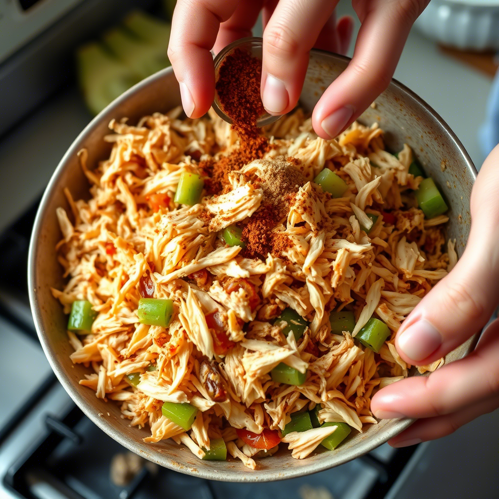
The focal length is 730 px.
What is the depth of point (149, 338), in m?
0.424
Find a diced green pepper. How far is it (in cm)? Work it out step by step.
Location: (431, 199)
Opposite edges: (423, 180), (437, 215)
Span in pixels = √((437 − 423)² + (215 − 180)²) = 38 px
Real span ≈ 2.4 cm
Distance = focal length × real span / span in pixels = 730 × 2.4 / 38 = 46.1 cm
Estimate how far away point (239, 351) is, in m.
0.407
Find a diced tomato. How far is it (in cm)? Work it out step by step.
Location: (260, 438)
Opposite edges: (237, 435), (279, 440)
Span in pixels = √((279 − 237)² + (440 − 435)²) = 42 px
Real span ≈ 2.4 cm
Distance = focal length × real span / span in pixels = 730 × 2.4 / 42 = 41.7 cm
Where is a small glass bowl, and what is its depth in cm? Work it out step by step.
Location: (255, 52)
Opposite edges: (238, 40), (257, 126)
Span in pixels = √((257 − 238)² + (126 − 40)²) = 88 px
Real span ≈ 5.4 cm
Distance = focal length × real span / span in pixels = 730 × 5.4 / 88 = 44.8 cm
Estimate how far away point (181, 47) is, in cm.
42.8
